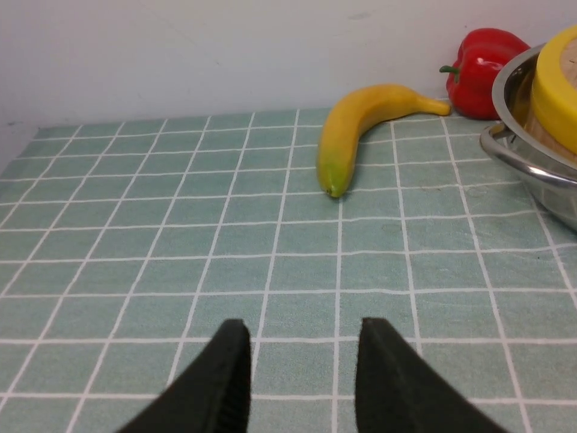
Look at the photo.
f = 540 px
### Does the spot at [10, 43] lie farther from the camera than the spot at [488, 259]?
Yep

### How far would I have to move to get from the spot at [464, 91] to the spot at [460, 209] in a straight line? [mm]
146

### Of the two, the spot at [7, 214] and the spot at [51, 384], which one is farther back?
spot at [7, 214]

### Depth estimate for the spot at [269, 162], please. [mm]
496

### Is the distance from the camera to the spot at [464, 91] greater than the distance to the spot at [460, 209]?
Yep

### Can you measure the spot at [7, 214] to the spot at [10, 43]? [mm]
202

